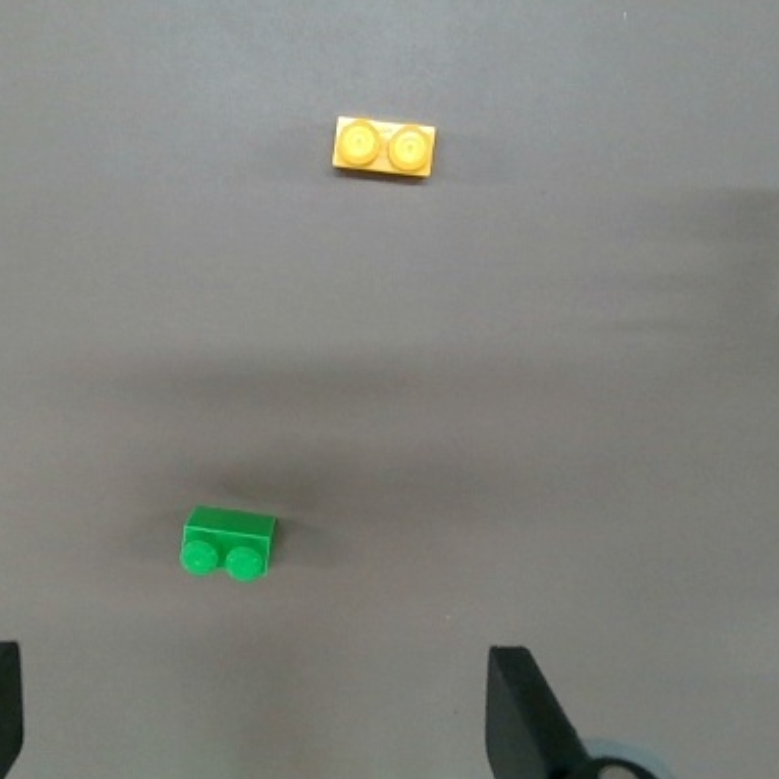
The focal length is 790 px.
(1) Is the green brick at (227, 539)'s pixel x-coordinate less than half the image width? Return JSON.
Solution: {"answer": "yes"}
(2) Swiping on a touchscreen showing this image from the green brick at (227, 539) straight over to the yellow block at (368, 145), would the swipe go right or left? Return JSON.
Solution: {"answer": "right"}
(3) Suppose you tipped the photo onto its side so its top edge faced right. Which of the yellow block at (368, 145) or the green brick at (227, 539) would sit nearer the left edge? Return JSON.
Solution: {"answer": "the green brick"}
